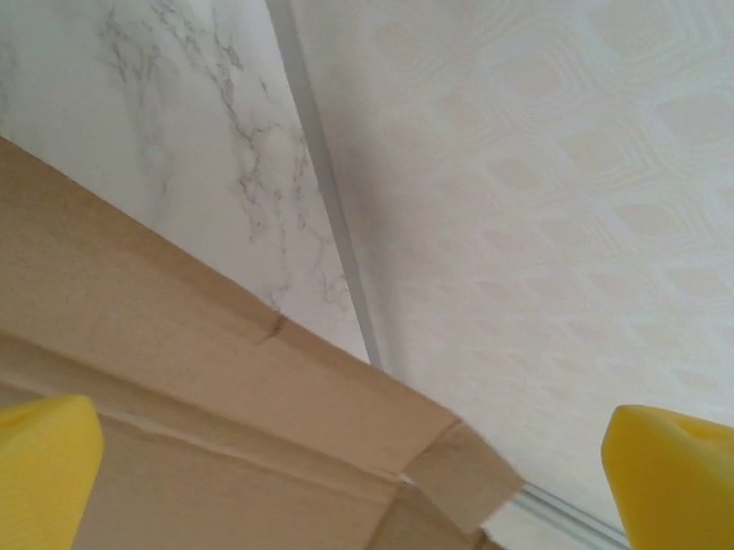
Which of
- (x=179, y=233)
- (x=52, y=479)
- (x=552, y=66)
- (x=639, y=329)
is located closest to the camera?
(x=52, y=479)

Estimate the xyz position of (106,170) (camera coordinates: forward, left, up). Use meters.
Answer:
(0.196, 0.105, 0.042)

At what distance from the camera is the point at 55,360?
145mm

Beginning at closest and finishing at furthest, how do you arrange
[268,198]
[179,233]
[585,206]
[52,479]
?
[52,479] < [179,233] < [585,206] < [268,198]

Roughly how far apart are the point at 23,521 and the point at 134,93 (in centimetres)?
16.8

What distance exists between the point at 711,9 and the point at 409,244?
0.254m

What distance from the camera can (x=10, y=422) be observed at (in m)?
0.078

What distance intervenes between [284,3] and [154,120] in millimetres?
97

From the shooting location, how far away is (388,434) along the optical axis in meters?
0.232

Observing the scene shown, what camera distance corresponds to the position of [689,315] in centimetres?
29.1

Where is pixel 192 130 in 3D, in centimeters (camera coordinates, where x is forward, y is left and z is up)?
(22.7, 8.1, 6.7)

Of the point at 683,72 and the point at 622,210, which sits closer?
the point at 683,72

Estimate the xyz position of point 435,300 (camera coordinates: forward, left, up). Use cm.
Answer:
(45.4, -6.1, -2.2)

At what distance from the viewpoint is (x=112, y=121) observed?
19.0 cm

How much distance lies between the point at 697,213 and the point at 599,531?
25.38 inches

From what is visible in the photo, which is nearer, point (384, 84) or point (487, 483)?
point (487, 483)

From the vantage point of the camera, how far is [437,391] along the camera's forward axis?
65.7 centimetres

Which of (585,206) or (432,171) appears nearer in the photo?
(585,206)

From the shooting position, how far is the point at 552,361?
0.423 m

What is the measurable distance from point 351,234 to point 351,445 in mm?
227

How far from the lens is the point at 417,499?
0.885 ft

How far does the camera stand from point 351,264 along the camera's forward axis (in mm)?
444

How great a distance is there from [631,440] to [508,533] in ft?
2.542
